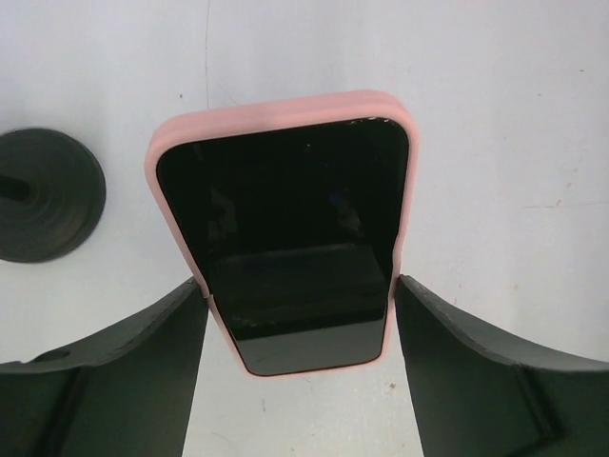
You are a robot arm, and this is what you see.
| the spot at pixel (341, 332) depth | 6.6 inches |
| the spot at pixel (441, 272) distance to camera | 12.4 inches |
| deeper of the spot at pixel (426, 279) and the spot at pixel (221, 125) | the spot at pixel (426, 279) |
